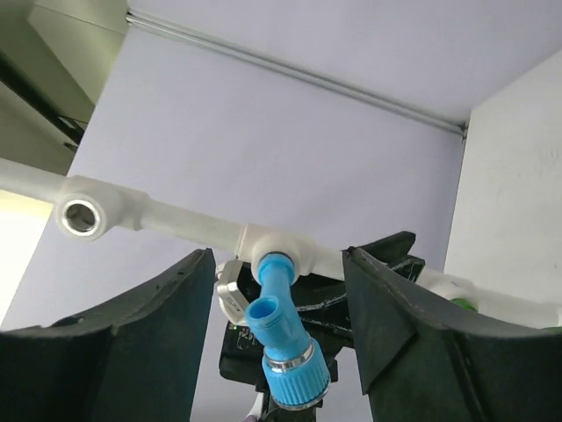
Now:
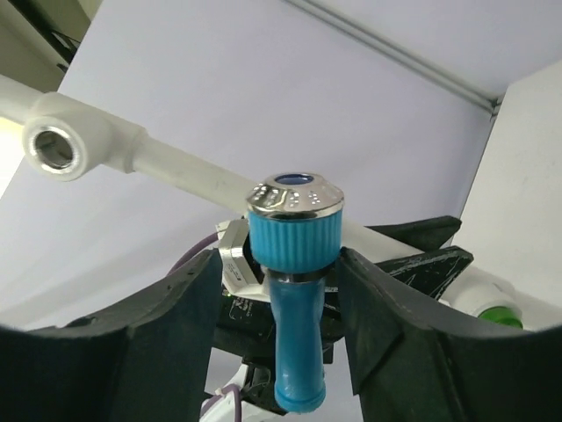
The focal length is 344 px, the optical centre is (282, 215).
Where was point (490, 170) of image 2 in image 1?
[468, 188]
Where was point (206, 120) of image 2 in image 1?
[202, 177]
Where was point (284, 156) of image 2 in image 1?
[277, 200]
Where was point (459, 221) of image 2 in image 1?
[413, 234]
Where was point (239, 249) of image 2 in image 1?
[234, 283]
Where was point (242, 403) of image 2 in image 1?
out of view
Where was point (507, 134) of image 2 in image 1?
[477, 153]
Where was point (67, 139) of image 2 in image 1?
[90, 208]
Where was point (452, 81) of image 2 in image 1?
[421, 113]
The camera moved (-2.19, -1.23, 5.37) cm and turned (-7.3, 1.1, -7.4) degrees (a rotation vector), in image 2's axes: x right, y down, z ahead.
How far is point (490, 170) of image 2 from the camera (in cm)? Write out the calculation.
In image 1: (468, 188)
Lens distortion: small
With the camera's turn undone = (468, 188) rotated by (7.3, -1.1, 7.4) degrees = (467, 168)
Shift in x = 467 - 490 = -23 px
Pixels from centre = 467 - 282 = 185 px
Depth = (focal length × move right - pixels from centre × move ahead) / shift = (344 × (-2.19) - 185 × 5.37) / (-23) = (-753.36 - 993.45) / (-23) = -1746.81 / (-23) = 75.9 cm
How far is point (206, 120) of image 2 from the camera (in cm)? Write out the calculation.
In image 1: (202, 177)
Lens distortion: small
With the camera's turn undone = (202, 177) rotated by (7.3, -1.1, 7.4) degrees = (202, 121)
Shift in x = 202 - 206 = -4 px, too small to triangulate
Depth by eye ≈ 75.6 cm
